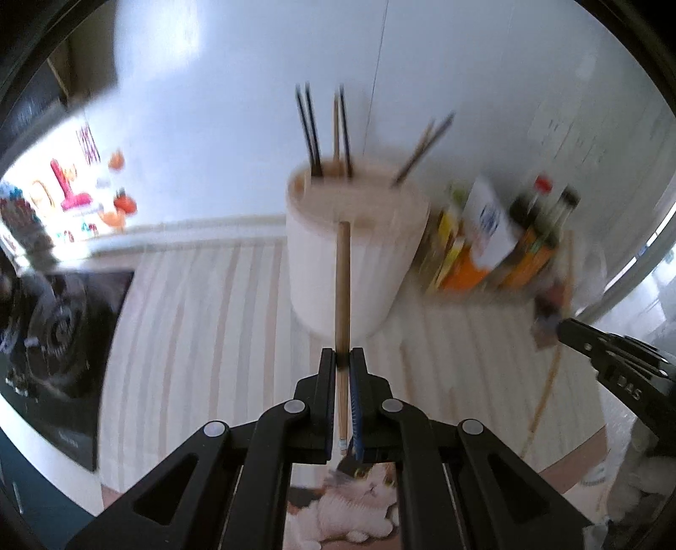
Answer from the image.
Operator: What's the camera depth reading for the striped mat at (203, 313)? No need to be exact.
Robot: The picture puts the striped mat at (203, 313) at a depth of 352 millimeters.
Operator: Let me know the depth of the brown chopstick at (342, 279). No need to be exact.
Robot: The distance between the lens and the brown chopstick at (342, 279) is 114 millimeters.
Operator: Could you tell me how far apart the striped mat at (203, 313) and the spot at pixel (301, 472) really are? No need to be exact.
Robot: The striped mat at (203, 313) and the spot at pixel (301, 472) sit about 263 millimeters from each other.
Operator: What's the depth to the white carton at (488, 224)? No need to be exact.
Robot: From the viewpoint of this photo, the white carton at (488, 224) is 304 millimeters away.
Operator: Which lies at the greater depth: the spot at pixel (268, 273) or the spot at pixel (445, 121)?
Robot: Looking at the spot at pixel (268, 273) and the spot at pixel (445, 121), the one further back is the spot at pixel (268, 273).
